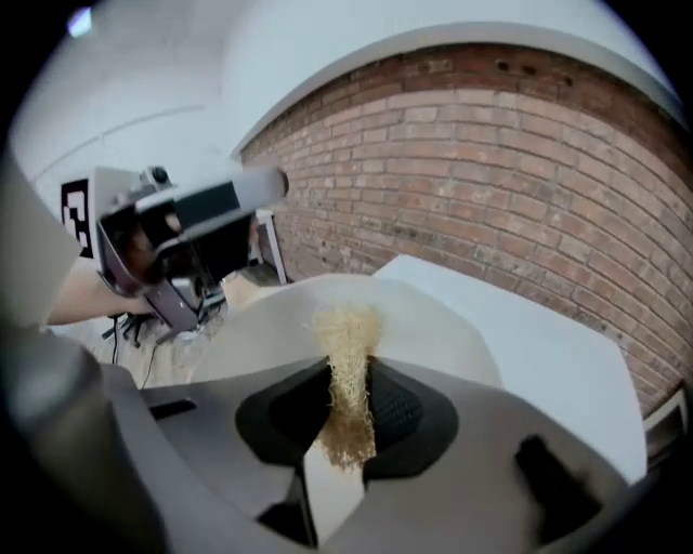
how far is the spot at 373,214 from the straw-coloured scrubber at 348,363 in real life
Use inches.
Around 28.0in
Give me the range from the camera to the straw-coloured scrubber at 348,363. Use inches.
Around 3.7in
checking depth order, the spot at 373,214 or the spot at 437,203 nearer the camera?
The spot at 437,203
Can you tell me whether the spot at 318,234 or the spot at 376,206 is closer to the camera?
The spot at 376,206
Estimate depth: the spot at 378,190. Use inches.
Around 25.2in
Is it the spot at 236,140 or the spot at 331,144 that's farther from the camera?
The spot at 236,140
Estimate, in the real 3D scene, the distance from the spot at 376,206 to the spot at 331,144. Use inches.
Around 15.9in
